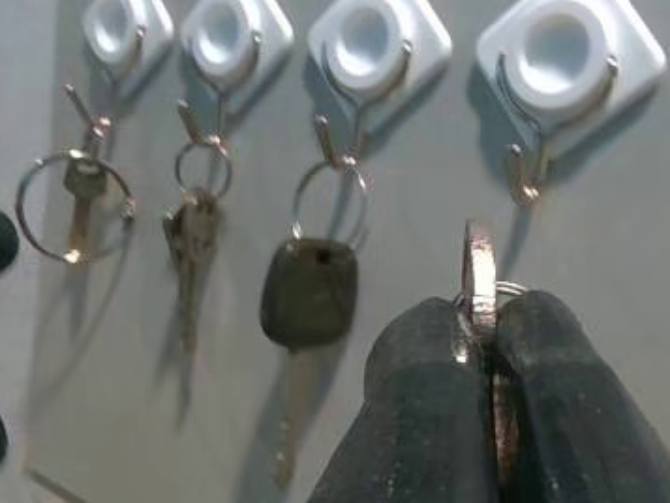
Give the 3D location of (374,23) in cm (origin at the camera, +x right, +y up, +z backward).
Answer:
(1.2, 6.5, -22.3)

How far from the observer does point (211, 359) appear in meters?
0.288

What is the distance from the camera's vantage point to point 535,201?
203 mm

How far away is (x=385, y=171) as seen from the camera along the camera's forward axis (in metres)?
0.234

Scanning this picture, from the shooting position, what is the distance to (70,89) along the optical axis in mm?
334

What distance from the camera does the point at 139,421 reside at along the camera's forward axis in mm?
318

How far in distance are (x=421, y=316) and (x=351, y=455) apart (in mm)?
27

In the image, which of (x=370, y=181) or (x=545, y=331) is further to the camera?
(x=370, y=181)

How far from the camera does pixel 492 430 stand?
7.3 cm

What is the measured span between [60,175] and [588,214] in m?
0.244

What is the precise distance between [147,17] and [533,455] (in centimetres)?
25.9

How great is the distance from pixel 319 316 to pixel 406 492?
163 mm

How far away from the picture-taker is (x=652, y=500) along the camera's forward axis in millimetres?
58

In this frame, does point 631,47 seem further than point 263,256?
No

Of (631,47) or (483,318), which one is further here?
(631,47)

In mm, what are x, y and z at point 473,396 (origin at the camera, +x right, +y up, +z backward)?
(13, -14, -72)

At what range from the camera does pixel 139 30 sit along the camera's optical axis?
0.287m
